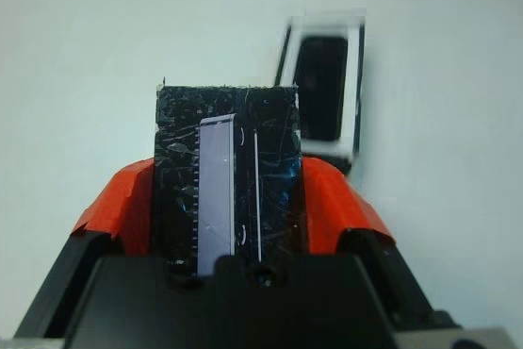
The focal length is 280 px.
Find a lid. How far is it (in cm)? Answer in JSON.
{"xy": [224, 167], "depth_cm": 10.6}
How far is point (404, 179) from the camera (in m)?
0.14
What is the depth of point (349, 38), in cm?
16.4
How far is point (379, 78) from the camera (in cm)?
17.6
